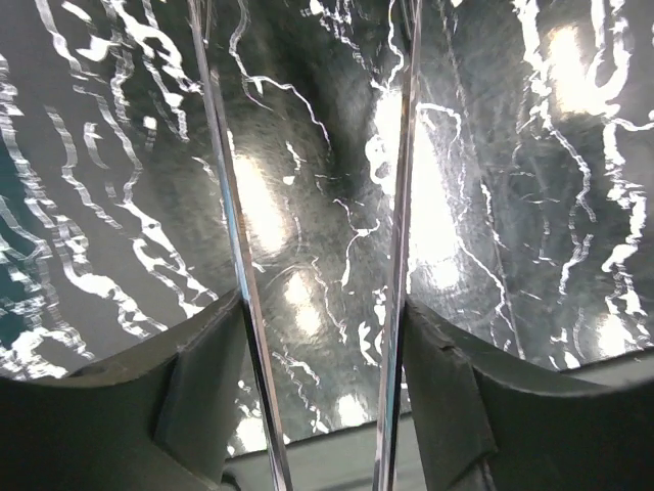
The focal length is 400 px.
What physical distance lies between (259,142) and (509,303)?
0.20 m

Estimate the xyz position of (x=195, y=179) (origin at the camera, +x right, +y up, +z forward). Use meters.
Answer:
(-0.084, 0.044, 0.251)

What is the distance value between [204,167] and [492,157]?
0.18m

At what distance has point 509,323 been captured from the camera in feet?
0.91

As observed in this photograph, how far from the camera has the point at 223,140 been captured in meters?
0.24

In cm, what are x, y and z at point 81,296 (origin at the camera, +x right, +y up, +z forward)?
(-17.7, -3.3, 28.2)

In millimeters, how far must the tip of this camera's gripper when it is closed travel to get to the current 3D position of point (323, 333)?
143

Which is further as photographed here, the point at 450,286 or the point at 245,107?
the point at 450,286

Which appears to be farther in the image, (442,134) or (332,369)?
(332,369)

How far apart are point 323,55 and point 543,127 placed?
13.5cm

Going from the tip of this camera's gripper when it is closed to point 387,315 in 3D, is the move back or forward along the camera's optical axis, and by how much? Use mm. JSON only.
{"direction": "forward", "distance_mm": 117}

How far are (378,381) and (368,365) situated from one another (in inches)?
0.62

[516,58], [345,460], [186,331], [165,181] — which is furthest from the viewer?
[345,460]

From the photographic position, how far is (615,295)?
0.878 feet

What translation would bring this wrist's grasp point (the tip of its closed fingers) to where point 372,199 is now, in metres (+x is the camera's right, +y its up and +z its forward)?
(0.030, 0.050, 0.102)

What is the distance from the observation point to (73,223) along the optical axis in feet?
0.87

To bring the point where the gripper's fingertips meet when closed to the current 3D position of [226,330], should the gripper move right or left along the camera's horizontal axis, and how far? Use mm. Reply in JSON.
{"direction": "left", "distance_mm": 27}

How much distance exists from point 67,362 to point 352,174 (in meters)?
0.26

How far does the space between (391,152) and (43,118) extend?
214 mm

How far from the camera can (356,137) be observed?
239mm

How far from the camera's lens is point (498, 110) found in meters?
0.23

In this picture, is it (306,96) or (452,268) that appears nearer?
(306,96)

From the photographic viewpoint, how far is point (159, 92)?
0.767 ft

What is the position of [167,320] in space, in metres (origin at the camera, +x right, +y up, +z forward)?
(-0.117, -0.052, 0.287)

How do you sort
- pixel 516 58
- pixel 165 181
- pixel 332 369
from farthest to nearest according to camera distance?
pixel 332 369 → pixel 165 181 → pixel 516 58

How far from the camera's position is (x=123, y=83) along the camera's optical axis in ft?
0.76

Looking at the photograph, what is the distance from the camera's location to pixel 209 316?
0.11m
